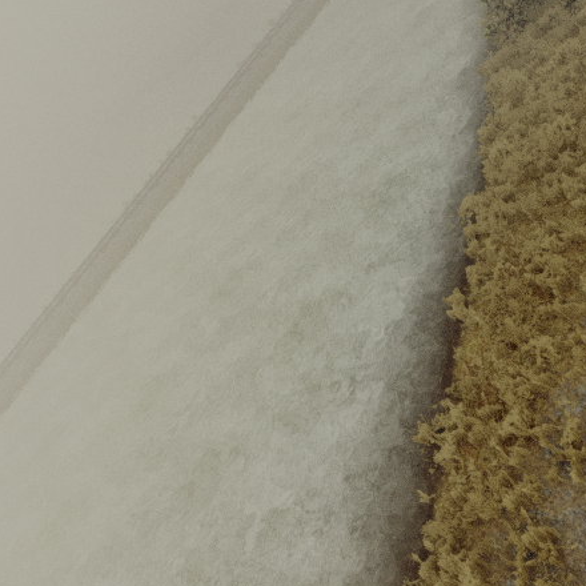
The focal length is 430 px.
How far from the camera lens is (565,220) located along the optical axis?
29.3 ft

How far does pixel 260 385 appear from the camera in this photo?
12943 millimetres

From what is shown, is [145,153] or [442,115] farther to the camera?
[145,153]

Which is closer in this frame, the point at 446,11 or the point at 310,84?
the point at 446,11

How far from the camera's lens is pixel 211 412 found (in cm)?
1377

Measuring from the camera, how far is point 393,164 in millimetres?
14471

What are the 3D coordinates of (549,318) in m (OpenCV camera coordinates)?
(4.80, 0.44, 8.36)

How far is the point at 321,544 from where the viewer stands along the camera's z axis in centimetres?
912

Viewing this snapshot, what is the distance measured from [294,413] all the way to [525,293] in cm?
617

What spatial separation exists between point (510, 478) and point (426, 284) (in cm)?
470

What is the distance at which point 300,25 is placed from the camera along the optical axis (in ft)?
99.5

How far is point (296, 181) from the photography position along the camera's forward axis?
18.4 metres

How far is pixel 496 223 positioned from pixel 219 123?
2396 cm

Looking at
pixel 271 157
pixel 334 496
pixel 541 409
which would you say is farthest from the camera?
pixel 271 157

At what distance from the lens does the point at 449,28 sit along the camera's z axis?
16864 mm

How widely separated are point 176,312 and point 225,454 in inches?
328

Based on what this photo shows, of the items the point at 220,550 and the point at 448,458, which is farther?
the point at 220,550

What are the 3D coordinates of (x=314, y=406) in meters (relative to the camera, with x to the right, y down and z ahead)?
(0.52, 2.81, 11.15)

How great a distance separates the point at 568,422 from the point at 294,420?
20.7 feet

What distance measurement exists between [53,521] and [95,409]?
4.35 meters

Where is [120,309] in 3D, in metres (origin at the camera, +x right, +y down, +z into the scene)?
(-9.79, 0.85, 23.84)

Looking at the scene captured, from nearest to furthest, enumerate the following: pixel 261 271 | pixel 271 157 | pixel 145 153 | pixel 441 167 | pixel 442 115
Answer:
pixel 441 167 < pixel 442 115 < pixel 261 271 < pixel 271 157 < pixel 145 153

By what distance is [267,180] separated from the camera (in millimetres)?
20407
